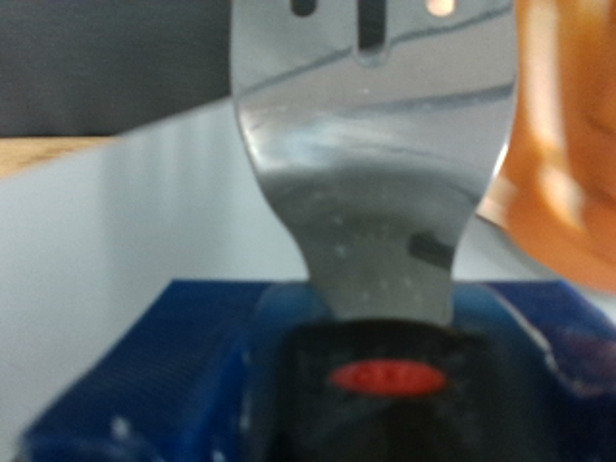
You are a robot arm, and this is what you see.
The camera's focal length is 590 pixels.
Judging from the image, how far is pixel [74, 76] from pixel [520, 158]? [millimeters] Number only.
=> 329
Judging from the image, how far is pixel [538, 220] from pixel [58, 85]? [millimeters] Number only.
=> 351
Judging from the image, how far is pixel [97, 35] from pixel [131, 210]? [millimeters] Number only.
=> 237
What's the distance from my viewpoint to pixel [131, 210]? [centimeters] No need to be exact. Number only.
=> 18
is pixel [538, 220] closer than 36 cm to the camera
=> Yep
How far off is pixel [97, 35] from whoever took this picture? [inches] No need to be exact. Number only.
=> 15
